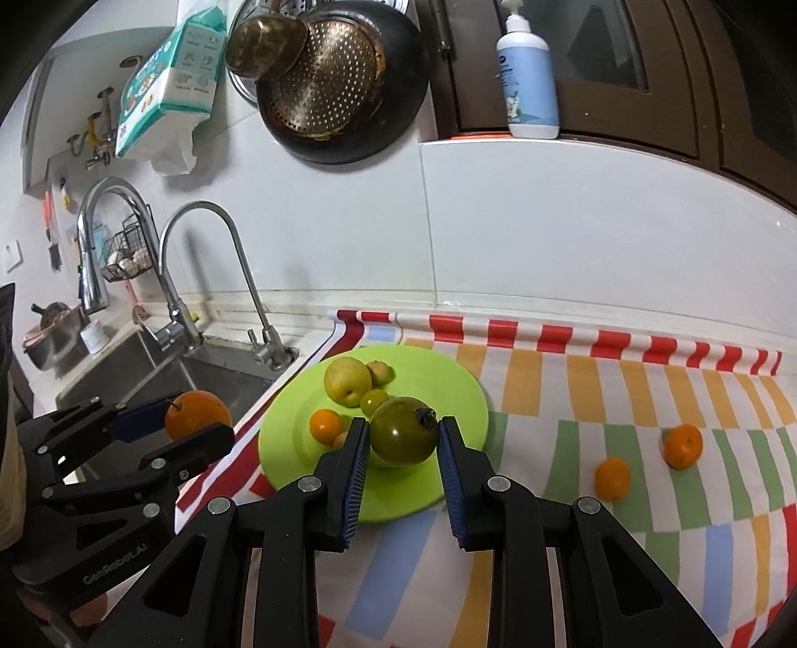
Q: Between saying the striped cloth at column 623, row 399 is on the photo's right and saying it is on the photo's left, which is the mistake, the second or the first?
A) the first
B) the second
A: B
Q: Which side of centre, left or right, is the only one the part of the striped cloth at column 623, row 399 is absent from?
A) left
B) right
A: A
